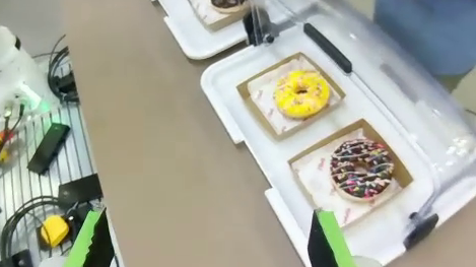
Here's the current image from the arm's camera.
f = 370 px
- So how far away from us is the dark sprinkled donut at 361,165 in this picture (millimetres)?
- Roughly 482 mm from the viewpoint.
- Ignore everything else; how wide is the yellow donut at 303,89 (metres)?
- Close to 0.092 m.
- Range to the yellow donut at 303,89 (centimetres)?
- Looks like 61.0 cm.
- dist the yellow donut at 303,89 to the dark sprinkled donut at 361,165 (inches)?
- That's roughly 7.1 in.
